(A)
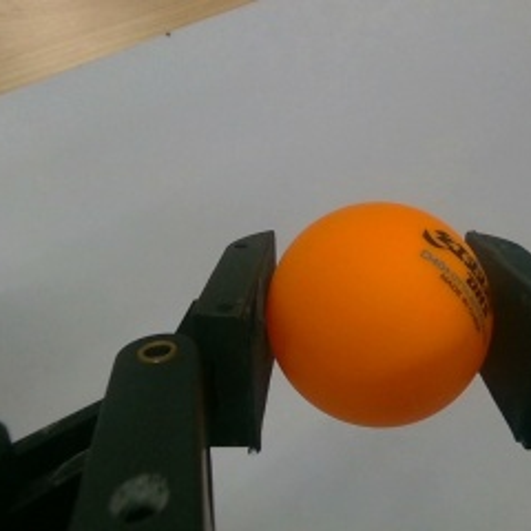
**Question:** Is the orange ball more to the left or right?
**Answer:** right

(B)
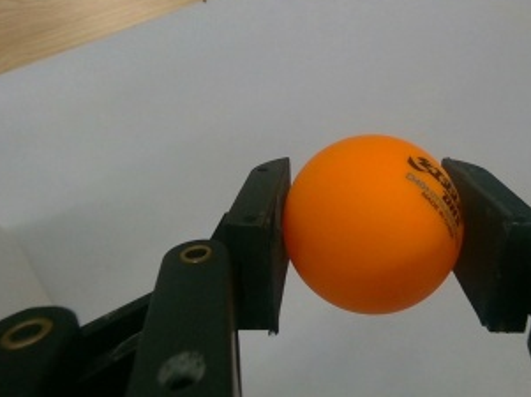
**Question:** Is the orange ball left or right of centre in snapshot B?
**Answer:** right

